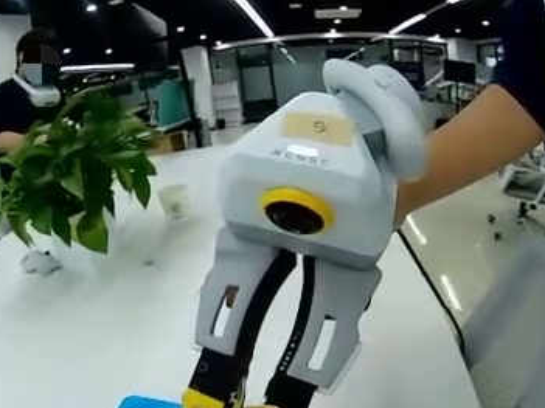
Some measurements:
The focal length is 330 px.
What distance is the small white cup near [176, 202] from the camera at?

29.1 inches

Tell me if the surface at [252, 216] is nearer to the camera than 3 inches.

no

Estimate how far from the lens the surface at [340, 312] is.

5.8 inches

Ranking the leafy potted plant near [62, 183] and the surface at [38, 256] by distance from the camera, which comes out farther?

the surface at [38, 256]

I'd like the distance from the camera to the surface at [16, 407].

10.0 inches

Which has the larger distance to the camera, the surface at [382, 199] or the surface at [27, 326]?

the surface at [27, 326]

